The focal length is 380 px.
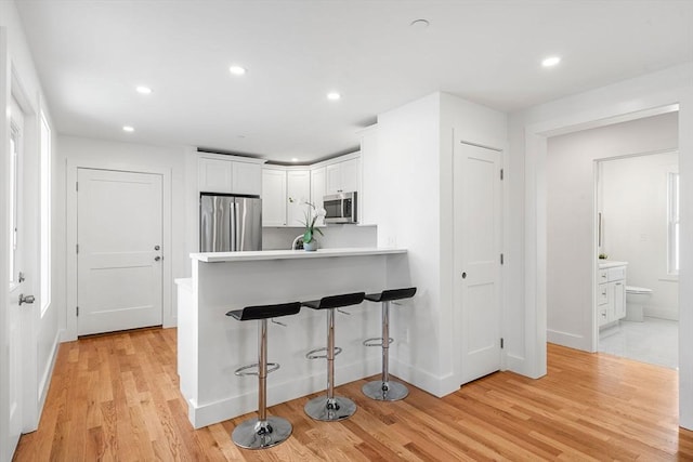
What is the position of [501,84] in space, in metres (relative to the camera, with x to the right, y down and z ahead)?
(1.18, -1.11, 2.87)

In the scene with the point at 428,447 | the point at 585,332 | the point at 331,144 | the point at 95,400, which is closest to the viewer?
the point at 428,447

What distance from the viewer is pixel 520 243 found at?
3.47 m

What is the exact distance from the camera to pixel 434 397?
2961 mm

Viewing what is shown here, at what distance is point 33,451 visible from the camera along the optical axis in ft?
7.33

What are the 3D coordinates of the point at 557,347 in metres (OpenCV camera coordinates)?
(2.33, 1.29, 4.17)

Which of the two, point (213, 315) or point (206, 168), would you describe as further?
point (206, 168)

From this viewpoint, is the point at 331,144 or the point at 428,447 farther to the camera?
the point at 331,144

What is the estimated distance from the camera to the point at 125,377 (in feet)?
11.0

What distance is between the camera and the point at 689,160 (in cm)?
250

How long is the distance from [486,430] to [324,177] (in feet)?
13.1

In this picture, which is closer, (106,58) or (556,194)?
(106,58)

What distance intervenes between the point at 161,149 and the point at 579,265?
5276 mm

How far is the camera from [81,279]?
180 inches

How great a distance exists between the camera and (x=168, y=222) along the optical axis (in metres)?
5.06

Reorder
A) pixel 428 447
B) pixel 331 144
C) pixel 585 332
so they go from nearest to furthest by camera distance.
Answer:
pixel 428 447, pixel 585 332, pixel 331 144

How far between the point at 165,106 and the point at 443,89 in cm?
241

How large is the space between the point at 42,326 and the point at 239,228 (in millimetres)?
2467

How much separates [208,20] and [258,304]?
1821 mm

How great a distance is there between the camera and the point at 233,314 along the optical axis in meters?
2.41

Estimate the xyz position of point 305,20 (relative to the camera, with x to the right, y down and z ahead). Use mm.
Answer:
(-214, -1112, 1984)

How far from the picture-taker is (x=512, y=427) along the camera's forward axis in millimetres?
2504

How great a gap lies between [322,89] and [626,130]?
124 inches
